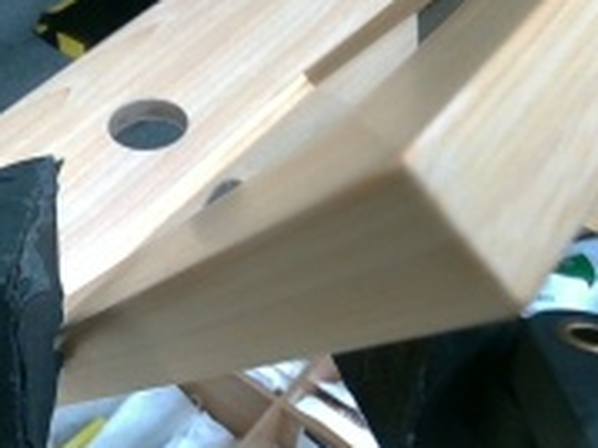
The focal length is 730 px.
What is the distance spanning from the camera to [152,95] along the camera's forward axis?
0.467m

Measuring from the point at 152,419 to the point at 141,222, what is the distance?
6.04 inches

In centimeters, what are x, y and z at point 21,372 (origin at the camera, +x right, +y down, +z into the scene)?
(-3.3, 1.8, 8.3)

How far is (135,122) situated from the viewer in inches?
17.66

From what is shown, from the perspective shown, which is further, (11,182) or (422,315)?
(11,182)

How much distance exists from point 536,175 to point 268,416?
0.191m

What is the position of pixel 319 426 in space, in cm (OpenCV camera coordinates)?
(0.6, 6.4, 23.6)

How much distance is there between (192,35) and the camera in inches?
20.25

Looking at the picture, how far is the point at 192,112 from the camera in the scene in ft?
1.500

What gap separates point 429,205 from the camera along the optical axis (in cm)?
5.4

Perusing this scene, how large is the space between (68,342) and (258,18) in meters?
0.460

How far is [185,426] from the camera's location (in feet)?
0.855

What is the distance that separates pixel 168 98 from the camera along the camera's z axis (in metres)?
0.464

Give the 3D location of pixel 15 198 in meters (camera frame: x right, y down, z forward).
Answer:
(-0.040, -0.004, 0.097)

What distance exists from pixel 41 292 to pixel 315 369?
170mm

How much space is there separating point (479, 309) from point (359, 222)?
0.036 ft

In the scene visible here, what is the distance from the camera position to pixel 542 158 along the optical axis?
0.060 metres

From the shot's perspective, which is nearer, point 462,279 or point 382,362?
point 462,279

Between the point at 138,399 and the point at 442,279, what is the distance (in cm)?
22.2

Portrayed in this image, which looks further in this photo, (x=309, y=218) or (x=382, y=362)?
(x=382, y=362)

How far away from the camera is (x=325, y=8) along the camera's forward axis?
547mm
